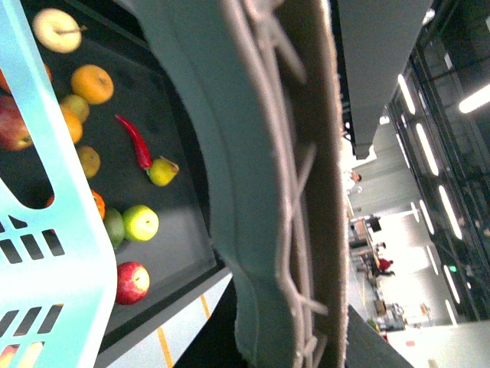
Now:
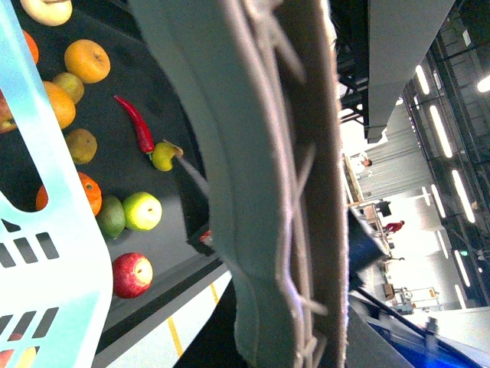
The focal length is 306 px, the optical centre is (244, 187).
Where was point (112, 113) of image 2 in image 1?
[114, 131]
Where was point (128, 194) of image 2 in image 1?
[127, 207]
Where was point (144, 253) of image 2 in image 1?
[141, 262]
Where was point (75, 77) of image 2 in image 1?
[81, 99]
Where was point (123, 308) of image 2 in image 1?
[122, 314]
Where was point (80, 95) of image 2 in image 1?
[86, 115]
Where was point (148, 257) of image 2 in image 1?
[145, 267]
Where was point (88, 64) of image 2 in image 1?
[93, 86]
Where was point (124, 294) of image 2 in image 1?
[123, 300]
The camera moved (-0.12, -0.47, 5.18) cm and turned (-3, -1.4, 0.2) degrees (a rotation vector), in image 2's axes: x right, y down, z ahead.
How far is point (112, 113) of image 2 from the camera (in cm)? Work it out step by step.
Same point in image 1: (114, 131)
Lens distortion: small
Without the rotation = (114, 131) rotated by (3, 1.4, -0.2) degrees = (121, 115)
Shift in x = 121 - 112 = 9 px, too small to triangulate
Depth by eye ≈ 67.9 cm
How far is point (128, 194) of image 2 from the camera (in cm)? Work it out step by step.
Same point in image 1: (127, 207)
Lens distortion: small
Without the rotation = (127, 207) rotated by (3, 1.4, -0.2) degrees = (136, 191)
Shift in x = 136 - 128 = 8 px, too small to triangulate
Depth by eye ≈ 65.2 cm
